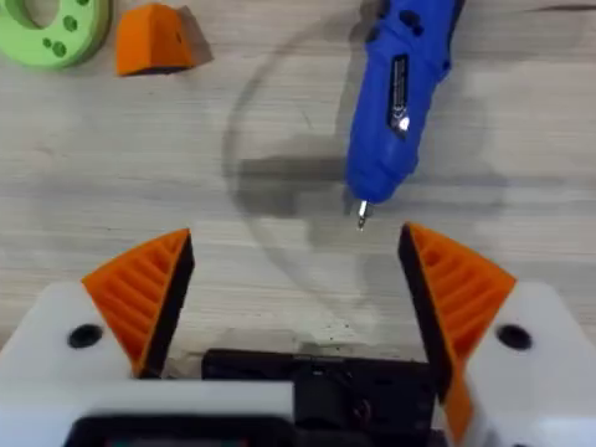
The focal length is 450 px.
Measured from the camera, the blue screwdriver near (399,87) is 10.8in away.
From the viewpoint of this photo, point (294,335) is 15.3in away.
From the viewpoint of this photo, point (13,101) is 13.2in away.
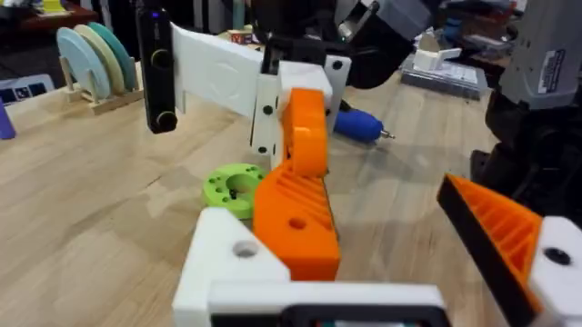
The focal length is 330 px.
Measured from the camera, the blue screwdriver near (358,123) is 21.0in away.
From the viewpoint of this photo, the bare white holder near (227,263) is 5.0in away.
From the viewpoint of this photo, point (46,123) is 19.7in away.
